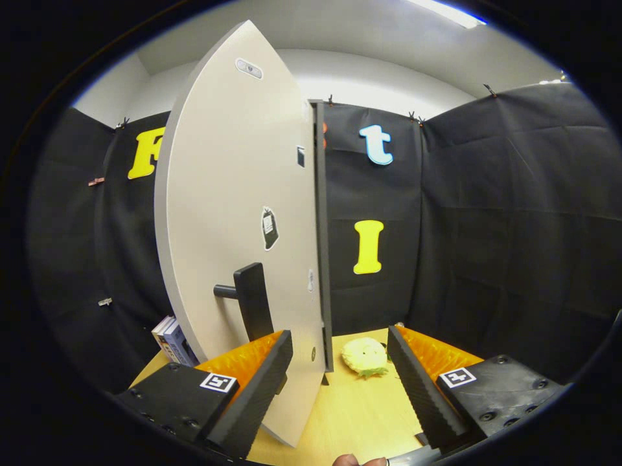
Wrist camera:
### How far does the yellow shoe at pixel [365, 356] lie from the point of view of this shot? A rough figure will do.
56 cm.

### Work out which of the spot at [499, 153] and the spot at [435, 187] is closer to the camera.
The spot at [499, 153].

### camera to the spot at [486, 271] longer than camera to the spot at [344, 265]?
No.

